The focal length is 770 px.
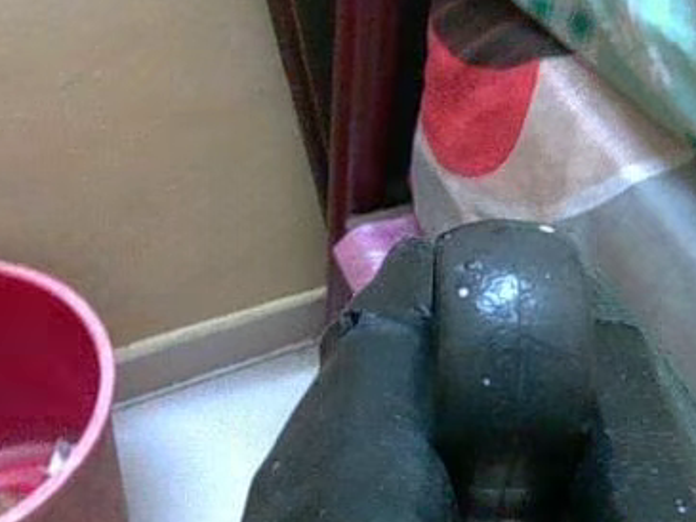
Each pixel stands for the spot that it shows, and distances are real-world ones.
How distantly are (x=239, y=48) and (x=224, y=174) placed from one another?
0.126 meters

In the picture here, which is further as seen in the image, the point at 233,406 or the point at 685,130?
the point at 233,406

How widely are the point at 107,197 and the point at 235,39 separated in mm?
182

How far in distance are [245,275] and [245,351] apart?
0.365 feet

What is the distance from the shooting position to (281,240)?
79.7 centimetres

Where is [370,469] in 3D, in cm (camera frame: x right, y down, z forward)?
(0.2, 1.5, 5.7)

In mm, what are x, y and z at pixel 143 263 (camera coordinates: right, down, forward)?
(-192, 3, 754)

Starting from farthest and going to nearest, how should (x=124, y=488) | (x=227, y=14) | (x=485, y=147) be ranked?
(x=124, y=488) > (x=227, y=14) > (x=485, y=147)

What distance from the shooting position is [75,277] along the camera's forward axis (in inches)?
29.05

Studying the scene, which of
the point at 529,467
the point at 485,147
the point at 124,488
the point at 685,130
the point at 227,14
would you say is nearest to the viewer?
the point at 529,467

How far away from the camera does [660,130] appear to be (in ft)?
1.177

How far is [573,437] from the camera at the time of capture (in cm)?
6.3

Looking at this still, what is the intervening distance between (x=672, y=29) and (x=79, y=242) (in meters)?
0.550

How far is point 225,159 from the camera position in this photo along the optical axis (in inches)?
27.37

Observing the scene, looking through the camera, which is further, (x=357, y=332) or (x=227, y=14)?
(x=227, y=14)

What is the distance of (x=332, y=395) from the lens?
0.065 m

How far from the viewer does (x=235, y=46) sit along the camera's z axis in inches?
24.49

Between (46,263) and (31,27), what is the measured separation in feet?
0.757

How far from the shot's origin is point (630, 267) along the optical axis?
37.2 cm

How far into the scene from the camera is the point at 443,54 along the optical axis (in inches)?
18.30

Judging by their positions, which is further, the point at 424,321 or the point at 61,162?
the point at 61,162

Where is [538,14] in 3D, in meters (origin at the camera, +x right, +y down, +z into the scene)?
(0.102, -0.132, 0.403)

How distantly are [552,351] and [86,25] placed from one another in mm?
578
